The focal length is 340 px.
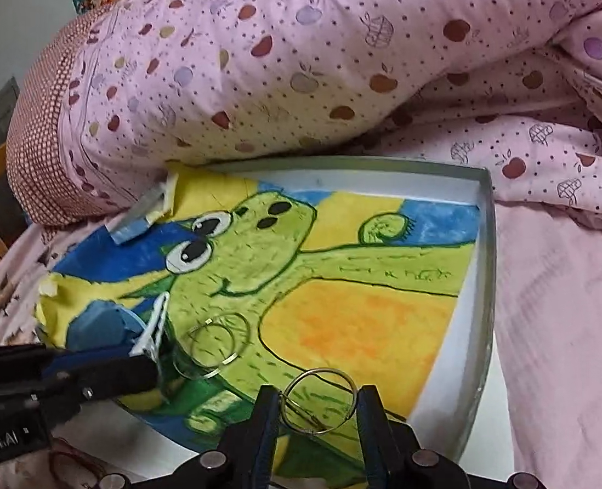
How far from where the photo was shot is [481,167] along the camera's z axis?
24.3cm

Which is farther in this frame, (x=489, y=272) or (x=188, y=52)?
(x=188, y=52)

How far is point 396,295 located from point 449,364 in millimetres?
58

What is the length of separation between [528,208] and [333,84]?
178 mm

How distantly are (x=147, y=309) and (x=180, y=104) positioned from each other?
17.8 centimetres

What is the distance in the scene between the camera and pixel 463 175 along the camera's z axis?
0.802ft

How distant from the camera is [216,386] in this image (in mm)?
182

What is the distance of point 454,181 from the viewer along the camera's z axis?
25.0 cm

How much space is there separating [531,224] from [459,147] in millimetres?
90

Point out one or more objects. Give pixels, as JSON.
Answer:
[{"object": "thin metal ring bangle", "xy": [317, 403]}]

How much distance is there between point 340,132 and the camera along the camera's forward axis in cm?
28.0

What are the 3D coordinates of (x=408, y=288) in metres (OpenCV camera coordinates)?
(0.067, 0.026, 0.203)

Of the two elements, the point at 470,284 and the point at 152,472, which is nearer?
the point at 152,472

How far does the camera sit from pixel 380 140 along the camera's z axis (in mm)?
306

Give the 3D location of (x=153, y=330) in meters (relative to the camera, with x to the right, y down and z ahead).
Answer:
(-0.081, 0.044, 0.167)

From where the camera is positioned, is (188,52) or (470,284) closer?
(470,284)

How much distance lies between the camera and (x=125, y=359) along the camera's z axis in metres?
0.14

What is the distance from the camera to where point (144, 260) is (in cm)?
31.8
